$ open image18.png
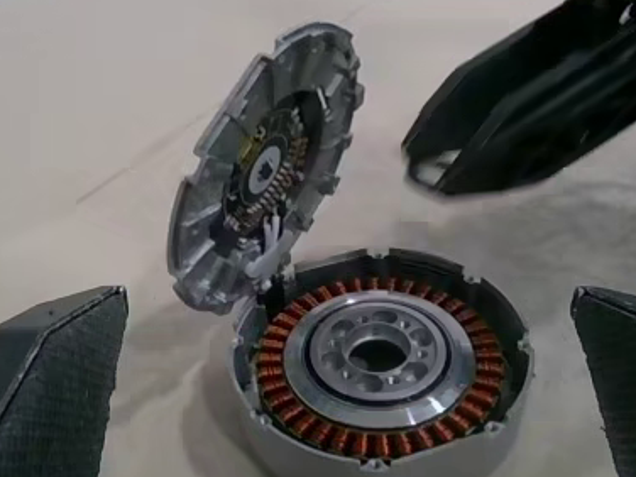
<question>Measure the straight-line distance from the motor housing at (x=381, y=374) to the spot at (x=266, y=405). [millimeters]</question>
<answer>~34 mm.</answer>
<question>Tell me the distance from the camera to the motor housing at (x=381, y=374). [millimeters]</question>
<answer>~191 mm.</answer>
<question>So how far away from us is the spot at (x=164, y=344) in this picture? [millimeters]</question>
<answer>~235 mm.</answer>
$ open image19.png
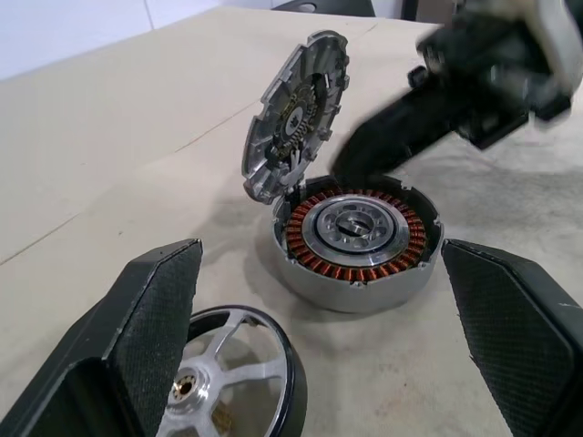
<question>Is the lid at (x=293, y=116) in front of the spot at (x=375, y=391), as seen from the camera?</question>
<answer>No.</answer>
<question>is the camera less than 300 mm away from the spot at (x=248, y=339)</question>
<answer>Yes.</answer>
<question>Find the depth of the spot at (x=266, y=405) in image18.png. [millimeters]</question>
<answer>~190 mm.</answer>
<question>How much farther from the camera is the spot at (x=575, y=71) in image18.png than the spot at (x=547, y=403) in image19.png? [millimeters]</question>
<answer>111 mm.</answer>
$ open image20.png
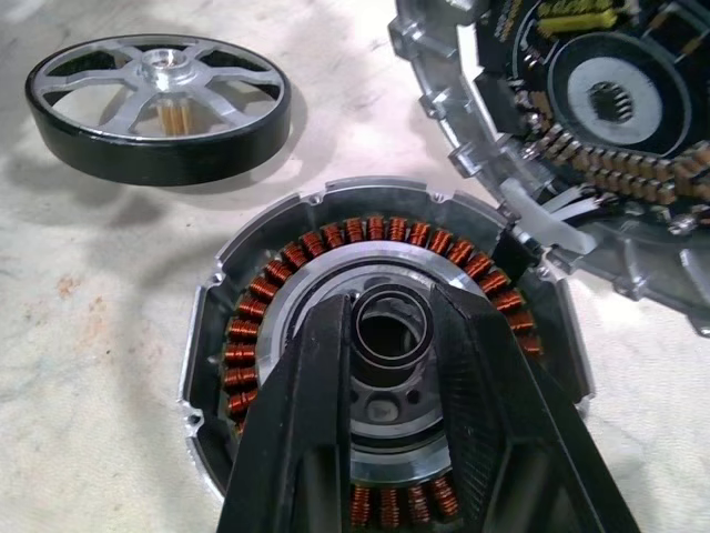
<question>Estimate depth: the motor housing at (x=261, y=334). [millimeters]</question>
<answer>~107 mm.</answer>
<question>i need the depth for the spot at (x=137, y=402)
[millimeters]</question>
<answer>~117 mm.</answer>
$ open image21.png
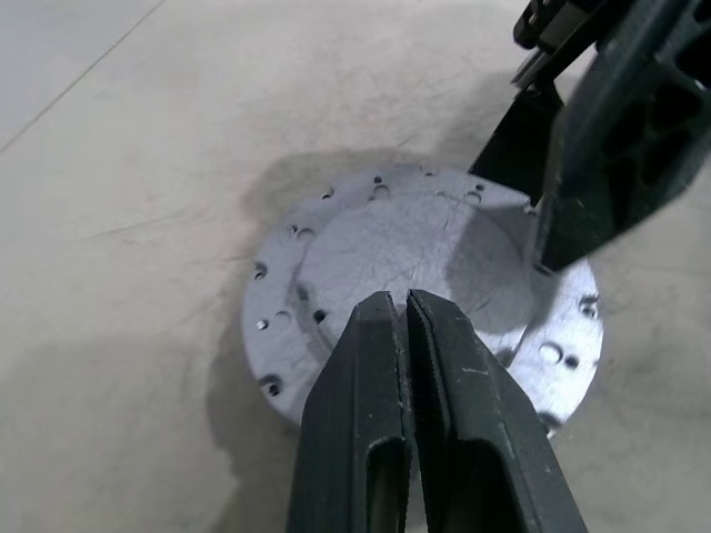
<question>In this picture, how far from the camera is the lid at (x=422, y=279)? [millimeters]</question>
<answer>~115 mm.</answer>
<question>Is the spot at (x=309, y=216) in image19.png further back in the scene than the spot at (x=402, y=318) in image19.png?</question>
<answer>Yes.</answer>
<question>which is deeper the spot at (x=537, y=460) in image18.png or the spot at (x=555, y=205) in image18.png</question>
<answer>The spot at (x=555, y=205) in image18.png.</answer>
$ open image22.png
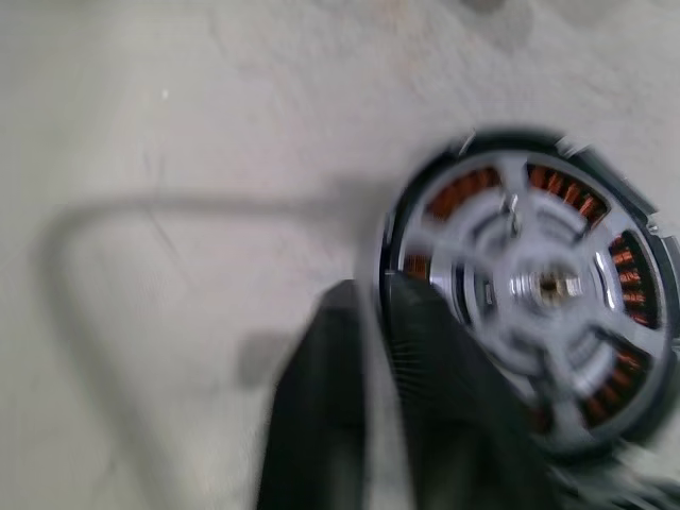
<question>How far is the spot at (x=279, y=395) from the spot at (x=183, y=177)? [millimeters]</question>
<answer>~83 mm.</answer>
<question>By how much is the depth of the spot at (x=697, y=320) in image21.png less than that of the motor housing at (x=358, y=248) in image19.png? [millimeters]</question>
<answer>54 mm.</answer>
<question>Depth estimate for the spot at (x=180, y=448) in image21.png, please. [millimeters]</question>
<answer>~117 mm.</answer>
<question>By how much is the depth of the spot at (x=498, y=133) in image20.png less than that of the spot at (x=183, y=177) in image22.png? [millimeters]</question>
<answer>31 mm.</answer>
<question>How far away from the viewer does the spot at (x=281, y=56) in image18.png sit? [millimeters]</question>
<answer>~155 mm.</answer>
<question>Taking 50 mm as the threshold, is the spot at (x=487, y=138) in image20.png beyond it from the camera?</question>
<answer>Yes.</answer>
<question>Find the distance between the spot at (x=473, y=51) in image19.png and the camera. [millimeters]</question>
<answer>~154 mm.</answer>
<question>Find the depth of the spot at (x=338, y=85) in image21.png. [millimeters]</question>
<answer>~227 mm.</answer>
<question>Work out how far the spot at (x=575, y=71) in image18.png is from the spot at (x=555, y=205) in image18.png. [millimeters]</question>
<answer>~127 mm.</answer>
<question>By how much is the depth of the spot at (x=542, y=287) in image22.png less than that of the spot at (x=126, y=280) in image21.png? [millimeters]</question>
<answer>36 mm.</answer>
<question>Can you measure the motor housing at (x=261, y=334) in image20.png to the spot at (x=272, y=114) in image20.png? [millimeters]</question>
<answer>~73 mm.</answer>
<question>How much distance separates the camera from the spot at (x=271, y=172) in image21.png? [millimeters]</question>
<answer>~184 mm.</answer>
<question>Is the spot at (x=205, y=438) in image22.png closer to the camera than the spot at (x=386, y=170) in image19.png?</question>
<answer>Yes.</answer>
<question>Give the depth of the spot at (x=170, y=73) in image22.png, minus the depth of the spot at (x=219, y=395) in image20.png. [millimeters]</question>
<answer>31 mm.</answer>
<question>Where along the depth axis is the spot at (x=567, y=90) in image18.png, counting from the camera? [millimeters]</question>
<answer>~170 mm.</answer>
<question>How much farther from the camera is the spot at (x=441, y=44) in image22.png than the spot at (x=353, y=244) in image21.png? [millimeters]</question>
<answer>37 mm.</answer>
